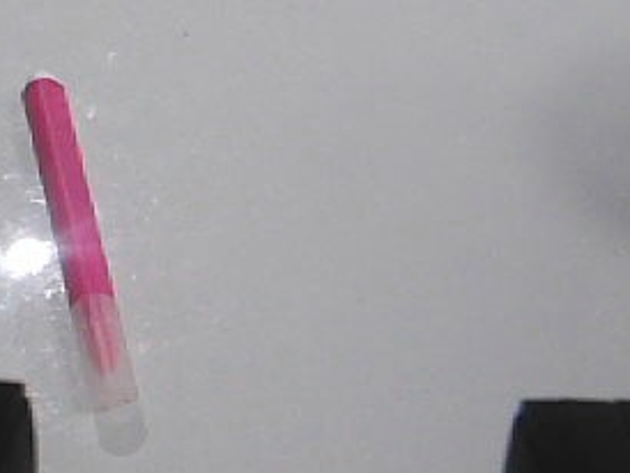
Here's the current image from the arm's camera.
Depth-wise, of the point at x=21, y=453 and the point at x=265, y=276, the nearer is the point at x=21, y=453.
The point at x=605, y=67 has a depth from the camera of 17.7 in.
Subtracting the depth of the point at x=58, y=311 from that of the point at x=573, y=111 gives 2.4 in.
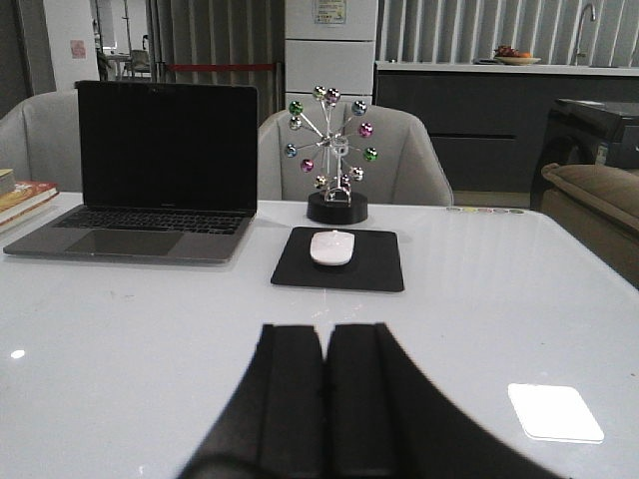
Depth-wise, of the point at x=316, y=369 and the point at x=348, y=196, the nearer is the point at x=316, y=369.
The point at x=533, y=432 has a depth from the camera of 14.6 in.
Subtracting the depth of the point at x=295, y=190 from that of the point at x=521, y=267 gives -16.6 in.
